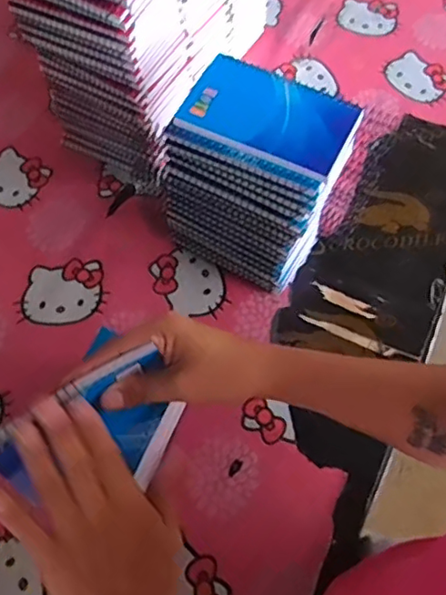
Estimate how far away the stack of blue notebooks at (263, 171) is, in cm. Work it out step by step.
Edge pixels: (290, 80), (214, 264)
Physical size: about 18.7 cm
Apparent size = sqrt((290 - 214)^2 + (264 - 80)^2) = 199 px
Focal length: about 580 px
Distance from the camera = focal length * physical size / apparent size = 580 * 18.7 / 199 = 54.5 cm
